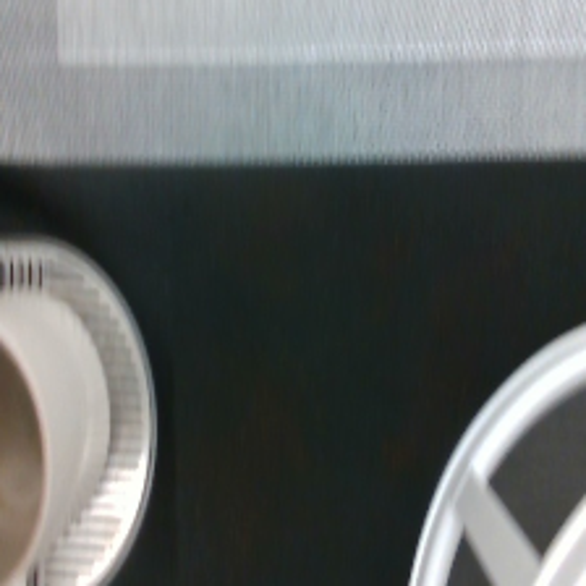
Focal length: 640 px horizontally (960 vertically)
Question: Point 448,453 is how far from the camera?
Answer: 416 mm

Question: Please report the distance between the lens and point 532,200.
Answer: 413 mm

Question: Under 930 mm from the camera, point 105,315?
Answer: yes

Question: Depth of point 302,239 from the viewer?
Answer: 413 mm

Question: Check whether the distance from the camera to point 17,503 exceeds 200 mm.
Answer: yes

